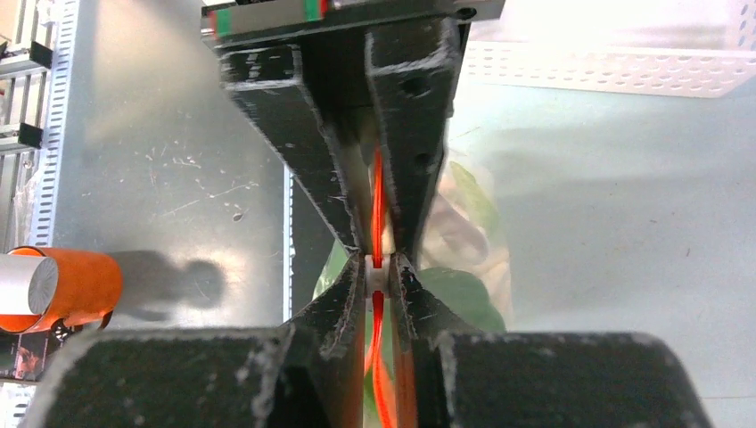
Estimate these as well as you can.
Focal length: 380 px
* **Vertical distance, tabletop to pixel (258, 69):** 30.8 centimeters
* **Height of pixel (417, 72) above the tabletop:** 30.2 centimeters
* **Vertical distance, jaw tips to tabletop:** 23.9 centimeters
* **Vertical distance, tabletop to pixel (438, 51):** 30.4 centimeters
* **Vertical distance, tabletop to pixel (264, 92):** 30.5 centimeters
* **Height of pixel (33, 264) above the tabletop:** 11.6 centimeters
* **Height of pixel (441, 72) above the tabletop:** 30.1 centimeters
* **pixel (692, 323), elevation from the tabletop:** 0.0 centimeters
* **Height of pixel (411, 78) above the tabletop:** 30.1 centimeters
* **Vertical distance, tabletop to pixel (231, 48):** 30.9 centimeters
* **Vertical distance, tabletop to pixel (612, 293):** 0.0 centimeters
